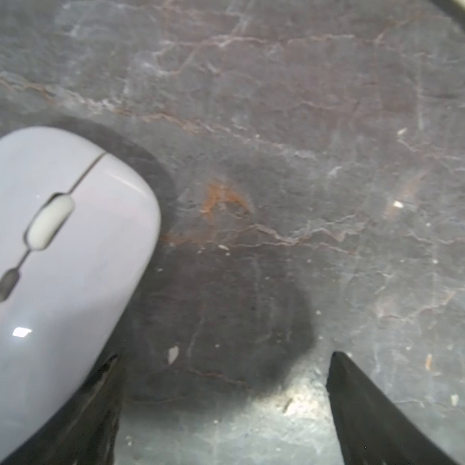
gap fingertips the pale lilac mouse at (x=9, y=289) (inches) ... 2.8
